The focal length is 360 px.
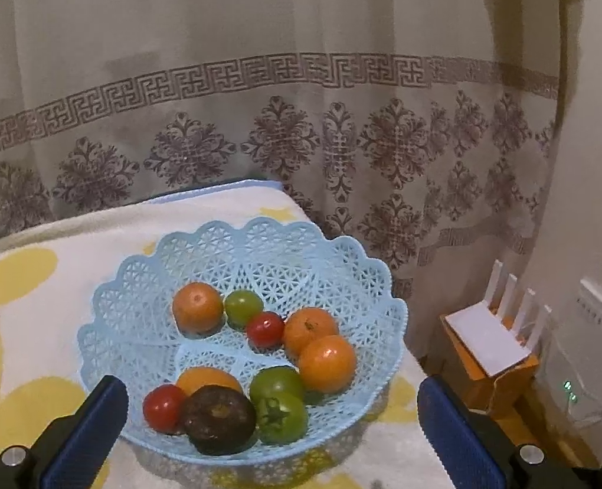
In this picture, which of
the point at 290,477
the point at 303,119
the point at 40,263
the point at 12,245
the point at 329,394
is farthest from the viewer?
the point at 303,119

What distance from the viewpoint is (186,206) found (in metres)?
0.437

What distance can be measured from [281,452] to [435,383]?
0.080m

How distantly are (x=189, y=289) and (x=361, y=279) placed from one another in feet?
0.427

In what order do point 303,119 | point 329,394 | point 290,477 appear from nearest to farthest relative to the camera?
point 290,477
point 329,394
point 303,119

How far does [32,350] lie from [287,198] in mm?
348

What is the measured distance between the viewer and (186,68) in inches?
18.44

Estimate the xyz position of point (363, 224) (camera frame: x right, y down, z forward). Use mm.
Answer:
(112, -36, 642)

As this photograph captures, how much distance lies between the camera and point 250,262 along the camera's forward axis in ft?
1.023

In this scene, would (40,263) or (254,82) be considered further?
(254,82)

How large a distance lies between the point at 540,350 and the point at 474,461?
96.3cm

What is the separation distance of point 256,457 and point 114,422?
7.8 centimetres

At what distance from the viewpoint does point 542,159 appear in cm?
67.2

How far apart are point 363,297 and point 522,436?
0.966m

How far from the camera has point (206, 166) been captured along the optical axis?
564mm

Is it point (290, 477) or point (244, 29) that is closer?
point (290, 477)

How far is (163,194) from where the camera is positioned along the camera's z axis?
22.00 inches

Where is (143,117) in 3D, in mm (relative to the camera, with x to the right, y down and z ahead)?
(-233, -197, 489)

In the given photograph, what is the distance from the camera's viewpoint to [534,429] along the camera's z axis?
0.791m

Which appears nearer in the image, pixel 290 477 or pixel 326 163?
pixel 290 477

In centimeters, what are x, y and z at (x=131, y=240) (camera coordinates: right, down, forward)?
(-19.5, -0.7, 38.9)

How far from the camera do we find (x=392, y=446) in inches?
7.43

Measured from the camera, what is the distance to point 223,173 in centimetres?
58.0
